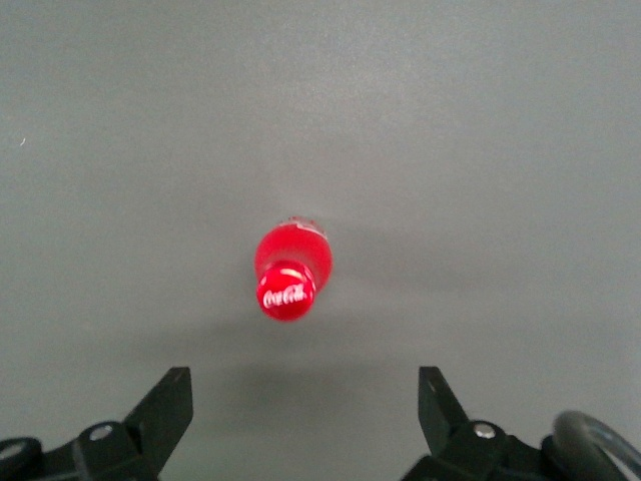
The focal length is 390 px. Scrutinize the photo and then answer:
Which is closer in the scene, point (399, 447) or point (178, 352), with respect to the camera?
point (178, 352)

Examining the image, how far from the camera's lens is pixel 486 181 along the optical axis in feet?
1.174

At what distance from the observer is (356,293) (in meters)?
0.363

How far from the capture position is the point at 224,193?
1.131 feet

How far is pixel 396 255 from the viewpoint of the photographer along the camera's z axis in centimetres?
36.1

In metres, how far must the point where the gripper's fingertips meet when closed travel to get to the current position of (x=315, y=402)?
0.242

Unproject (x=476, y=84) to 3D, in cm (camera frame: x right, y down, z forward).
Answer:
(13.7, -14.1, 34.6)

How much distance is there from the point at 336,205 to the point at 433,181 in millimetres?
92

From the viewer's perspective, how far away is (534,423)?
0.392m

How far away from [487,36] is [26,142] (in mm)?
414

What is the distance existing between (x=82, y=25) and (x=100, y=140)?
95 millimetres

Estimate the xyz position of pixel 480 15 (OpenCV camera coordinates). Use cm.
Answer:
(13.8, -20.0, 33.9)

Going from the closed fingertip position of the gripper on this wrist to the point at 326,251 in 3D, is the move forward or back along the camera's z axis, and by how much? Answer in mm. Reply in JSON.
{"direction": "forward", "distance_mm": 99}

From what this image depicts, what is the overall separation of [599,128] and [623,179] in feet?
0.181

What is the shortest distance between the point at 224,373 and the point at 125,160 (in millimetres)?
213

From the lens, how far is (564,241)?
369 millimetres

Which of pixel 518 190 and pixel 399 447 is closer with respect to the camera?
pixel 518 190

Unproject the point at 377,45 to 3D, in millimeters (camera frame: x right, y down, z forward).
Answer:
(46, -172, 338)

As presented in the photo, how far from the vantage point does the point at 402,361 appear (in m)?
0.374

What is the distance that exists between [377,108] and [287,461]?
1.143 feet

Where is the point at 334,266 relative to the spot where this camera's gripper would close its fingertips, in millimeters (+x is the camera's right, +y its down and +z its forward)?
(18, -30, 203)

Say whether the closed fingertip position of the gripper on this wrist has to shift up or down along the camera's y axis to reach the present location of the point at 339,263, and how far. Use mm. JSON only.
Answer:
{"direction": "up", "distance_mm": 33}

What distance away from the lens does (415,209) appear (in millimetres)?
357

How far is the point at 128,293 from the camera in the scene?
35.0 cm

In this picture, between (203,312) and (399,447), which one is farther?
(399,447)
